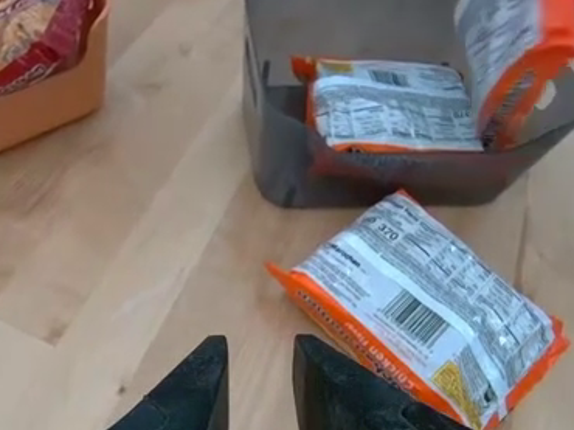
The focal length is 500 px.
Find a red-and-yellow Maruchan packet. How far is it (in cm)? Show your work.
Location: (394, 287)
Endpoints: (333, 237), (525, 395)
Apparent size = √((525 − 333)² + (395 − 237)²) = 249 px
Physical size ≈ 13.6 cm
Distance from the camera = focal length × physical size / apparent size = 500 × 13.6 / 249 = 27.3 cm
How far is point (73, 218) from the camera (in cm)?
32.3
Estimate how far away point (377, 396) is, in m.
0.076
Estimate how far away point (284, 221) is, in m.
0.332
